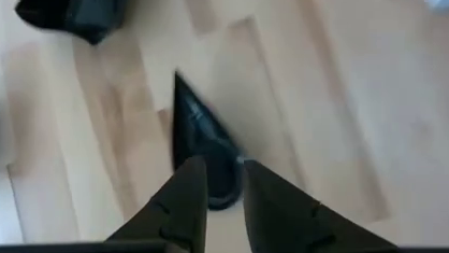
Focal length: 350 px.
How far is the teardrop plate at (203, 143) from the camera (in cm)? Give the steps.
Physical size ≈ 4.6 cm
Opposite edges: (173, 165), (220, 124)
Size in pixels = sqrt((220 - 173)^2 + (165 - 124)^2) = 62 px
Distance from the camera = focal length * physical size / size in pixels = 350 * 4.6 / 62 = 26.0 cm
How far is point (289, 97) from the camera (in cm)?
23.8
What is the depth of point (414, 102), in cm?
21.6
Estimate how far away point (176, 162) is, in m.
0.25
